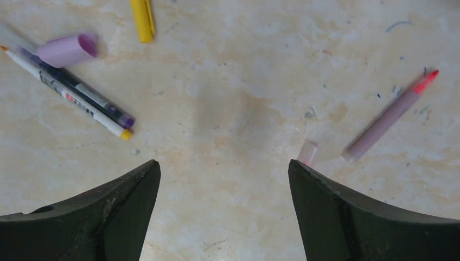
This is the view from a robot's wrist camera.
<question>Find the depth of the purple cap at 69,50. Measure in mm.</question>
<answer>190</answer>
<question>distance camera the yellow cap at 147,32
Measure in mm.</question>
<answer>197</answer>
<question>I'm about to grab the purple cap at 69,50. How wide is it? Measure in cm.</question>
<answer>2.3</answer>
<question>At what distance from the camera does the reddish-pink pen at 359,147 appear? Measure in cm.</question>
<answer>21.6</answer>
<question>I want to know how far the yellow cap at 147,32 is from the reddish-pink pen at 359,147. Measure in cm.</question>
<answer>21.4</answer>
